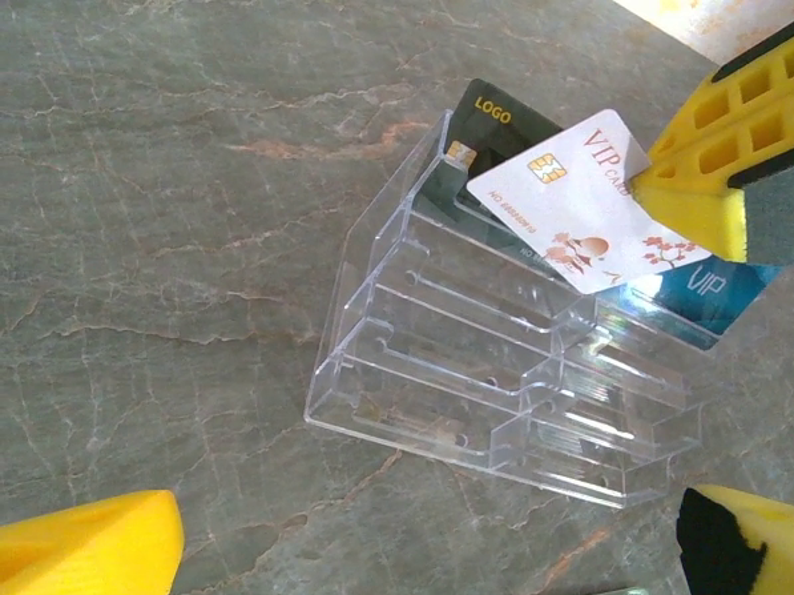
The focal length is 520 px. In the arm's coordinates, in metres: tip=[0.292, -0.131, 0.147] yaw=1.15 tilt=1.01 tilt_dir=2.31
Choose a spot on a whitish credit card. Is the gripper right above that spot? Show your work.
Whitish credit card: pixel (585, 200)
Where the gripper would land: (241, 540)
Offset right in the image ≈ 0.073 m
Offset up in the image ≈ 0.105 m
Image right, in the arm's axes = (cos(yaw), sin(yaw)) = (cos(1.15), sin(1.15)) = (0.408, 0.913)
Image up, in the arm's axes = (-sin(yaw), cos(yaw)) = (-0.913, 0.408)
Move = offset right × image right + offset up × image up = 0.073 × (0.408, 0.913) + 0.105 × (-0.913, 0.408) = (-0.066, 0.109) m
Goal = tip + move = (0.292, -0.131) + (-0.066, 0.109) = (0.226, -0.022) m
Distance to move = √((-0.066)² + 0.109²) = 0.127 m
Lined up (within 0.02 m)? 0.127 ≥ 0.02, so no
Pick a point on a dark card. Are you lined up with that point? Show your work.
Dark card: pixel (486, 120)
Where the gripper would land: (241, 540)
Offset right in the image ≈ 0.043 m
Offset up in the image ≈ 0.139 m
Image right, in the arm's axes = (cos(yaw), sin(yaw)) = (cos(1.15), sin(1.15)) = (0.408, 0.913)
Image up, in the arm's axes = (-sin(yaw), cos(yaw)) = (-0.913, 0.408)
Move = offset right × image right + offset up × image up = 0.043 × (0.408, 0.913) + 0.139 × (-0.913, 0.408) = (-0.109, 0.096) m
Goal = tip + move = (0.292, -0.131) + (-0.109, 0.096) = (0.183, -0.035) m
Distance to move = √((-0.109)² + 0.096²) = 0.145 m
Lined up (within 0.02 m)? 0.145 ≥ 0.02, so no
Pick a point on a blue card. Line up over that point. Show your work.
Blue card: pixel (712, 300)
Where the gripper would land: (241, 540)
Offset right in the image ≈ 0.190 m
Offset up in the image ≈ 0.109 m
Image right, in the arm's axes = (cos(yaw), sin(yaw)) = (cos(1.15), sin(1.15)) = (0.408, 0.913)
Image up, in the arm's axes = (-sin(yaw), cos(yaw)) = (-0.913, 0.408)
Move = offset right × image right + offset up × image up = 0.190 × (0.408, 0.913) + 0.109 × (-0.913, 0.408) = (-0.022, 0.218) m
Goal = tip + move = (0.292, -0.131) + (-0.022, 0.218) = (0.270, 0.087) m
Distance to move = √((-0.022)² + 0.218²) = 0.219 m
Lined up before the move (within 0.02 m)? 0.219 ≥ 0.02, so no
